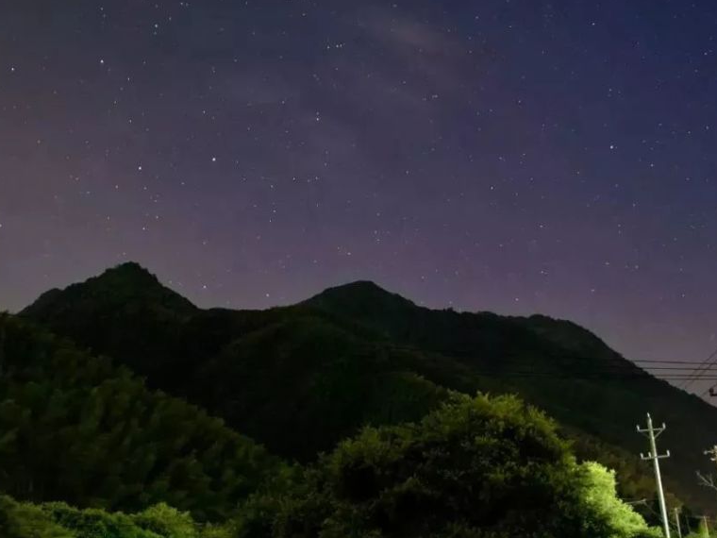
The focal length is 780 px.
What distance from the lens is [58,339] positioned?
50089 millimetres

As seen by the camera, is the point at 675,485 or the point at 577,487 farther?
the point at 675,485

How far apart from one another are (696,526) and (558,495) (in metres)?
44.9

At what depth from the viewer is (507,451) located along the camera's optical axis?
13.9 meters

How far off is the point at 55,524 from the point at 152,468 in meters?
18.3

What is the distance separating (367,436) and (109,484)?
18782 mm

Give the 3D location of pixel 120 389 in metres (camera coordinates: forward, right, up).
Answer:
(42.97, -13.26, -6.71)

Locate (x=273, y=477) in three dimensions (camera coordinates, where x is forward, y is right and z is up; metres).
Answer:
(39.14, -4.32, -10.53)

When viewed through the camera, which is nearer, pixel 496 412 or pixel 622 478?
pixel 496 412

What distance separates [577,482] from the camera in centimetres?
1354

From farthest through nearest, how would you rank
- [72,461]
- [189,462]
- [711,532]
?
[711,532]
[189,462]
[72,461]

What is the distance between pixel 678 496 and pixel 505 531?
52.1 meters

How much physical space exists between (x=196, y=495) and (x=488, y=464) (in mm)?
23821

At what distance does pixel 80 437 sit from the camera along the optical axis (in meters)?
31.6

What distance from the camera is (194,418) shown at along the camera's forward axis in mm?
44498

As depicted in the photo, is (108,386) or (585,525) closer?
(585,525)

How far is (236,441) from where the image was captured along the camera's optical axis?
43.6m

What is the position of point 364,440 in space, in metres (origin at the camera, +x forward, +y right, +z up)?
(14.83, 0.12, -3.27)

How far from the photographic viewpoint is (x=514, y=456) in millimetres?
13791

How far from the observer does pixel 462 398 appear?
1498 centimetres

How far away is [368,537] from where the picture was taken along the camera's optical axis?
42.8ft

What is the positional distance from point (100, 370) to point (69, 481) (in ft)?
59.8

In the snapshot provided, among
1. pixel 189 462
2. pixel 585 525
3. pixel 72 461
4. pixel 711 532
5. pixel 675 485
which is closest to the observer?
pixel 585 525
